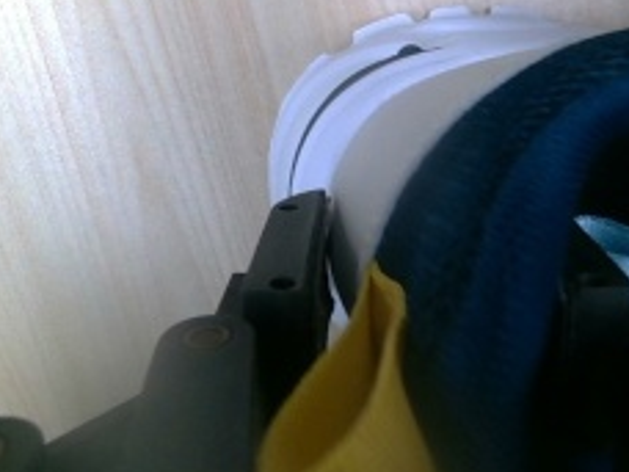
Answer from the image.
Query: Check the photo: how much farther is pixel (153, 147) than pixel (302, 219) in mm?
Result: 64 millimeters
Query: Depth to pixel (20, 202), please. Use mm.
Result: 168 millimeters
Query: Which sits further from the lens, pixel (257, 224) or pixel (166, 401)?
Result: pixel (257, 224)
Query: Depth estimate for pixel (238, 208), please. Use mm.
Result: 161 millimeters
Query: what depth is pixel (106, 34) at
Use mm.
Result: 151 millimeters
